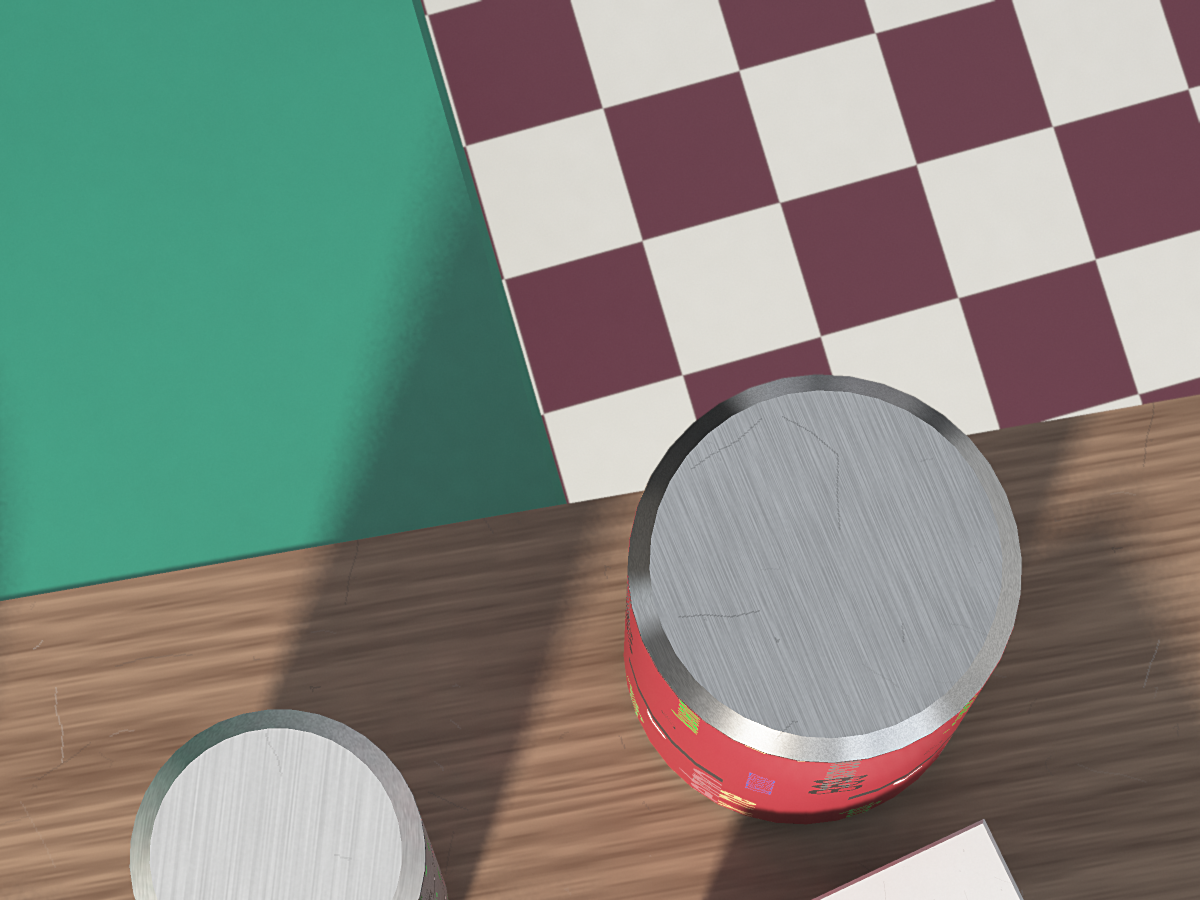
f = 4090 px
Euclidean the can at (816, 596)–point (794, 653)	12 mm
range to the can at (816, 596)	763 mm
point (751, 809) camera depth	847 mm
